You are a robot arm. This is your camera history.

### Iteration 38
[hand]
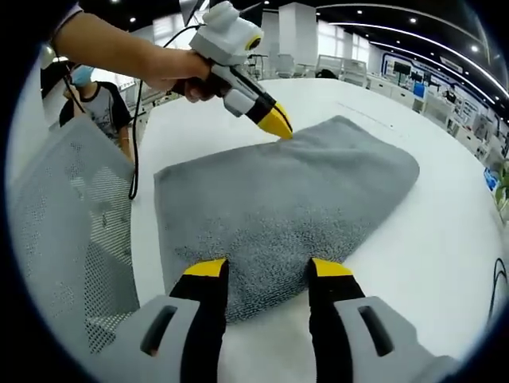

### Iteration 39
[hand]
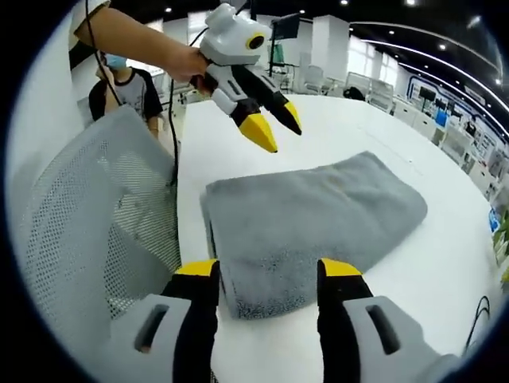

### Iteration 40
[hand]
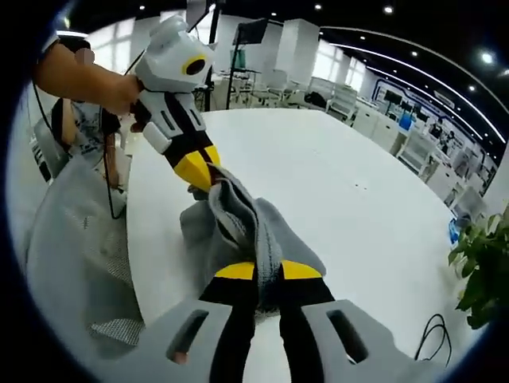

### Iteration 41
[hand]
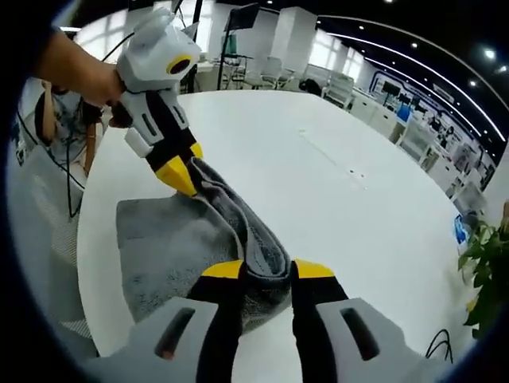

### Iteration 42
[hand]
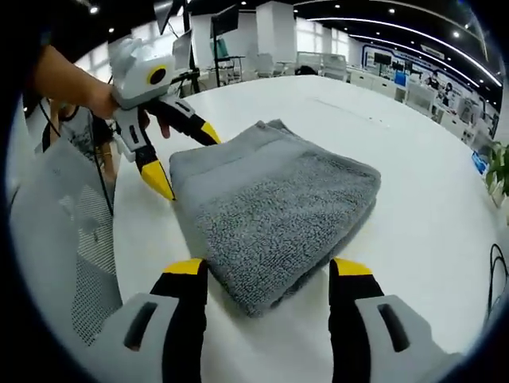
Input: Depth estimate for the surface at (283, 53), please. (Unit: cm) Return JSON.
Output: {"answer_cm": 339.7}
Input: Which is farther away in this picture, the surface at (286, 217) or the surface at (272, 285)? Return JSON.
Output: {"answer": "surface at (286, 217)"}
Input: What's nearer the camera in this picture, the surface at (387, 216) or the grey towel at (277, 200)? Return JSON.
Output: {"answer": "grey towel at (277, 200)"}
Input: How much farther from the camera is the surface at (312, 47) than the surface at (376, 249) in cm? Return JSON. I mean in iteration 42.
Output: {"answer_cm": 396.4}
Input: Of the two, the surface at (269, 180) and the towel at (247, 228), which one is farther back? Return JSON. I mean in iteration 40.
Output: {"answer": "surface at (269, 180)"}
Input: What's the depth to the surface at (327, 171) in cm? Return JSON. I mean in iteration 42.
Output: {"answer_cm": 14.6}
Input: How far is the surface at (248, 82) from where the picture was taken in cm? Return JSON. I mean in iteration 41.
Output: {"answer_cm": 264.8}
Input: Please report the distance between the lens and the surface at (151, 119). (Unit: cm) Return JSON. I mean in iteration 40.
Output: {"answer_cm": 12.4}
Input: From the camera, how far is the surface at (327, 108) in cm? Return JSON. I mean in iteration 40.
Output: {"answer_cm": 234.3}
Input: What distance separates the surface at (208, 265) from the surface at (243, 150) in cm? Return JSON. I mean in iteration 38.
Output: {"answer_cm": 16.9}
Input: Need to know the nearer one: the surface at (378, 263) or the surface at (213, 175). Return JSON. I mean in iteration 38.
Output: {"answer": "surface at (378, 263)"}
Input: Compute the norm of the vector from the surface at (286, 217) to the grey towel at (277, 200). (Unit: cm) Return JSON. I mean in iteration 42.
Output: {"answer_cm": 1.7}
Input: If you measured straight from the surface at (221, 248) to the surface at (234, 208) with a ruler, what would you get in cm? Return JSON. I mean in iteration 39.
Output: {"answer_cm": 6.3}
